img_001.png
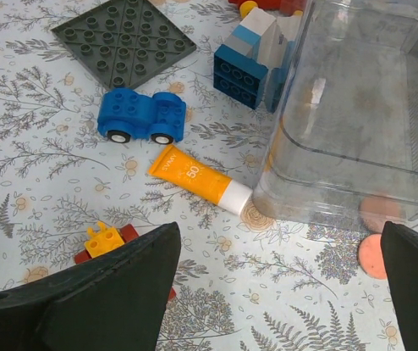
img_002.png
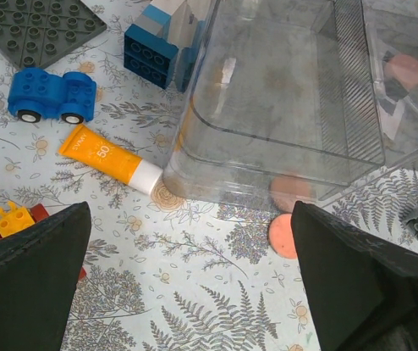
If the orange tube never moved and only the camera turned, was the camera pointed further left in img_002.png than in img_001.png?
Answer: No.
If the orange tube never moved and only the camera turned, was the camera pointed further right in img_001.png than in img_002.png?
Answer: No.
